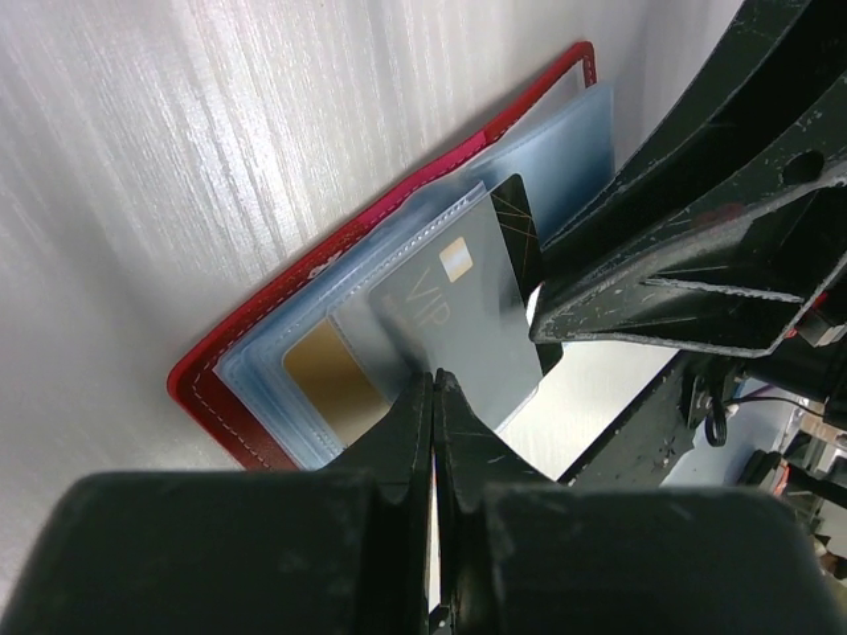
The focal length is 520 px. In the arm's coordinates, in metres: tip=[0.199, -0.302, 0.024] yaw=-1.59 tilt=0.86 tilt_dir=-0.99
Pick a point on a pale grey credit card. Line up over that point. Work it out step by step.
Pale grey credit card: pixel (451, 311)
Spot straight below the gripper: (403, 367)
Error right in the picture: about 0.008 m
Error up in the picture: about 0.020 m
Picture right, in the arm's axes = (cos(yaw), sin(yaw)) = (cos(-1.59), sin(-1.59)) = (-0.019, -1.000)
Picture up, in the arm's axes = (-sin(yaw), cos(yaw)) = (1.000, -0.019)
Move = error right * picture right + error up * picture up = 0.008 * (-0.019, -1.000) + 0.020 * (1.000, -0.019) = (0.020, -0.008) m
Target = tip + move = (0.199, -0.302) + (0.020, -0.008) = (0.219, -0.310) m
Distance to move = sqrt(0.020^2 + (-0.008)^2) = 0.022 m
Lined up to begin with (within 0.02 m)? 0.022 >= 0.02, so no
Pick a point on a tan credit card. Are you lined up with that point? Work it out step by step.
Tan credit card: pixel (319, 363)
Spot straight below the gripper: (403, 367)
Error right in the picture: about -0.034 m
Error up in the picture: about 0.018 m
Picture right, in the arm's axes = (cos(yaw), sin(yaw)) = (cos(-1.59), sin(-1.59)) = (-0.019, -1.000)
Picture up, in the arm's axes = (-sin(yaw), cos(yaw)) = (1.000, -0.019)
Move = error right * picture right + error up * picture up = -0.034 * (-0.019, -1.000) + 0.018 * (1.000, -0.019) = (0.019, 0.034) m
Target = tip + move = (0.199, -0.302) + (0.019, 0.034) = (0.218, -0.268) m
Distance to move = sqrt(0.019^2 + 0.034^2) = 0.039 m
Lined up (within 0.02 m)? 0.039 >= 0.02, so no
